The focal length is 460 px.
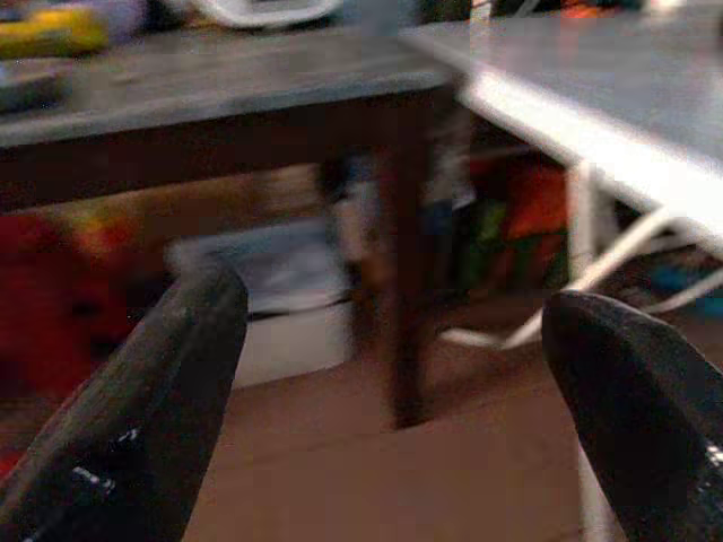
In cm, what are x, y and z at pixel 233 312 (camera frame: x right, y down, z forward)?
(-2.6, 0.8, 8.9)

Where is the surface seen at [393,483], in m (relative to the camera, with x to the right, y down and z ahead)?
(0.052, 0.408, 0.865)

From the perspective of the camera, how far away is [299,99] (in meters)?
0.493

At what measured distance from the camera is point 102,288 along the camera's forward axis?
95.6 cm

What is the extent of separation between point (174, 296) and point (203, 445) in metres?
0.026

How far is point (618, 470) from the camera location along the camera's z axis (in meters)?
0.074

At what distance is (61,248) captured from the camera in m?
0.862

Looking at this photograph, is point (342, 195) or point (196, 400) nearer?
point (196, 400)

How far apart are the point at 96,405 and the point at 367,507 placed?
882 mm

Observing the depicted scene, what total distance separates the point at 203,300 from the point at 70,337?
93.9cm

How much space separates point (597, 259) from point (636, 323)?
0.699 metres

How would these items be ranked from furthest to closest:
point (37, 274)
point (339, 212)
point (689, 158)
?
point (339, 212)
point (37, 274)
point (689, 158)

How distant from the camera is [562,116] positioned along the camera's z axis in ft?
1.217

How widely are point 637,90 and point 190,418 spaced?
0.429m

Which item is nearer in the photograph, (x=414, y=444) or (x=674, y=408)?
(x=674, y=408)

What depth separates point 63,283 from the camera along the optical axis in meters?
0.851

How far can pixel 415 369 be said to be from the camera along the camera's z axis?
0.845m

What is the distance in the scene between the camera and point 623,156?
310 millimetres

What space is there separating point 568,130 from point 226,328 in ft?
1.180

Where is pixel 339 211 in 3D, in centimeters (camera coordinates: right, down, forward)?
(-6.3, -13.4, 105.8)

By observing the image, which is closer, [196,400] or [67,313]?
[196,400]

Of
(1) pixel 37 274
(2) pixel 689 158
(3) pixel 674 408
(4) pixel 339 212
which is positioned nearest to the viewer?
(3) pixel 674 408

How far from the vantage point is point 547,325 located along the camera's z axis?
0.333 ft
